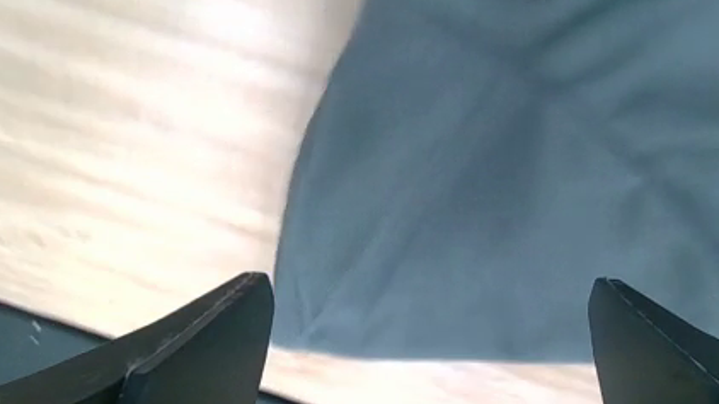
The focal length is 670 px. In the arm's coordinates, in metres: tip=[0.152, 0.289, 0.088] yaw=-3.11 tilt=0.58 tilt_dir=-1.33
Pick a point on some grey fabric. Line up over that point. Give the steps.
Grey fabric: pixel (665, 50)
Going straight down, the gripper lands at: (461, 198)
Offset right in the picture ≈ 0.061 m
Offset up in the picture ≈ 0.049 m
Picture right, in the arm's axes = (cos(yaw), sin(yaw)) = (cos(-3.11), sin(-3.11)) = (-1.000, -0.032)
Picture up, in the arm's axes = (-sin(yaw), cos(yaw)) = (0.032, -1.000)
Move = offset right × picture right + offset up × picture up = 0.061 × (-1.000, -0.032) + 0.049 × (0.032, -1.000) = (-0.059, -0.051) m
Goal = tip + move = (0.152, 0.289) + (-0.059, -0.051) = (0.093, 0.238) m
Length of the move = √((-0.059)² + (-0.051)²) = 0.078 m
Lined up before the move (within 0.02 m)? 0.078 ≥ 0.02, so no
